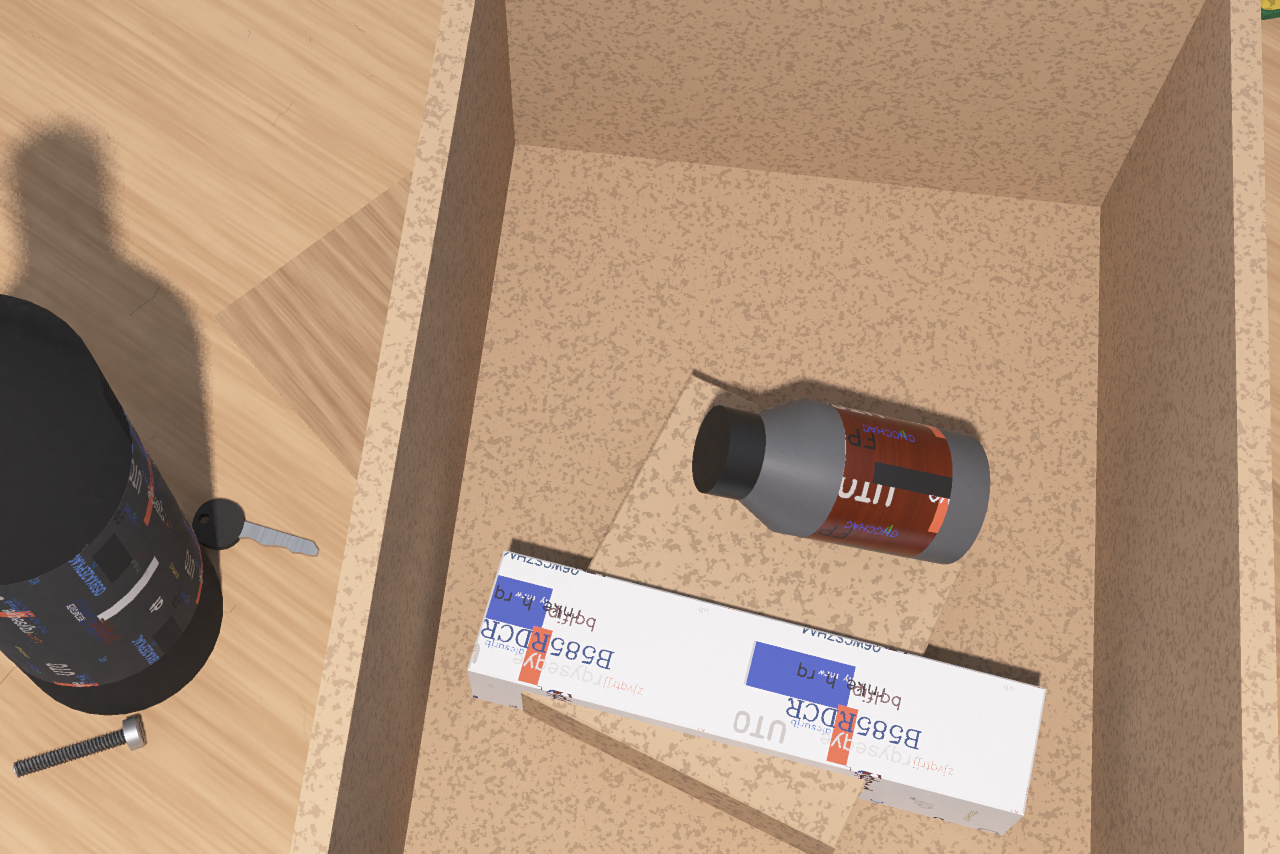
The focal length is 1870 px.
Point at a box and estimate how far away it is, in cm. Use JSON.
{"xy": [763, 689], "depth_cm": 64.3}
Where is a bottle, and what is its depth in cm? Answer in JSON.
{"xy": [848, 477], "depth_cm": 61.8}
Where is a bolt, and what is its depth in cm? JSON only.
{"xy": [85, 748], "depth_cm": 66.3}
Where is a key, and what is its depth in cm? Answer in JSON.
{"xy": [236, 528], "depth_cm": 70.1}
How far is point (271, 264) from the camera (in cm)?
74.8
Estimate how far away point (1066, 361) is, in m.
0.737
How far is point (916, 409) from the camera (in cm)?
72.7
